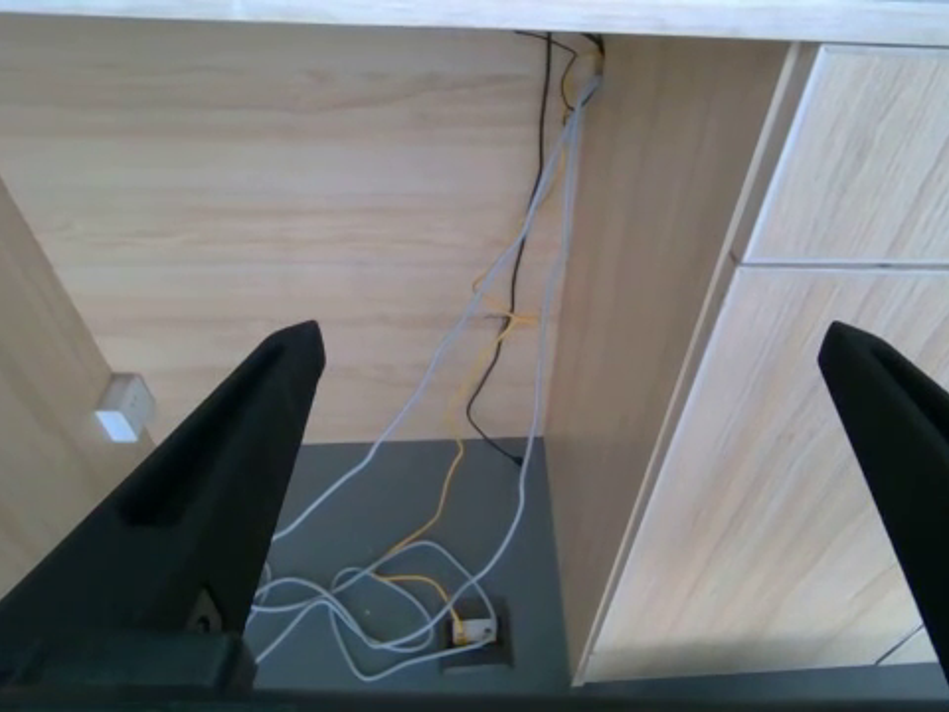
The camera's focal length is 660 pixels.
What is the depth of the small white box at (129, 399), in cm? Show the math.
True size ≈ 10.7 cm
Edges: (110, 439), (141, 377)
Apparent size = √((141 − 110)² + (439 − 377)²) = 69 px
Depth = focal length × true size / apparent size = 660 × 10.7 / 69 = 102.3 cm
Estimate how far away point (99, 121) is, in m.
0.799
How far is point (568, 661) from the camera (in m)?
1.037
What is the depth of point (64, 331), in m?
0.948
